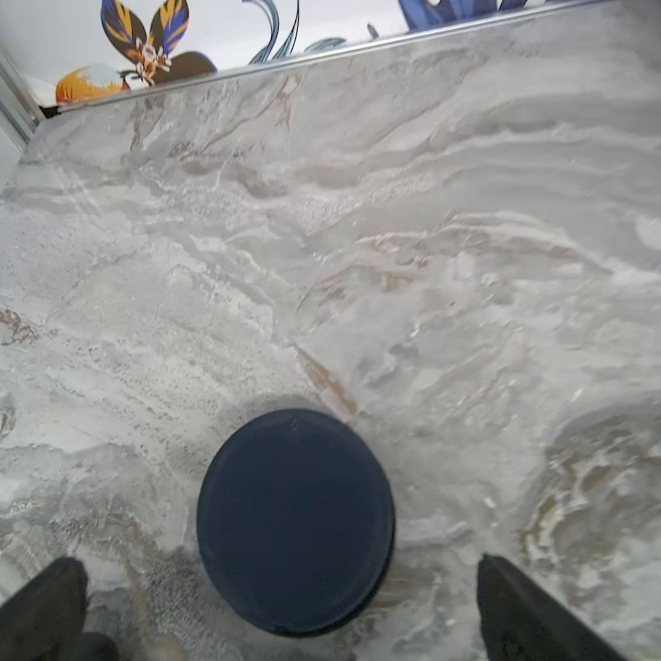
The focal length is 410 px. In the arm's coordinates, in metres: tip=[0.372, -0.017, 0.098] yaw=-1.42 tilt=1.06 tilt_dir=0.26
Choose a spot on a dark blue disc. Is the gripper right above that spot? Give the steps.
Dark blue disc: at (295, 521)
Going straight down, the gripper lands at: (316, 602)
Error right in the picture ≈ -0.007 m
Error up in the picture ≈ 0.025 m
Picture right, in the arm's axes = (cos(yaw), sin(yaw)) = (cos(-1.42), sin(-1.42)) = (0.150, -0.989)
Picture up, in the arm's axes = (-sin(yaw), cos(yaw)) = (0.989, 0.150)
Move = error right * picture right + error up * picture up = -0.007 * (0.150, -0.989) + 0.025 * (0.989, 0.150) = (0.024, 0.011) m
Goal = tip + move = (0.372, -0.017) + (0.024, 0.011) = (0.396, -0.006) m
Distance to move = sqrt(0.024^2 + 0.011^2) = 0.026 m
Lined up (within 0.02 m)? 0.026 >= 0.02, so no
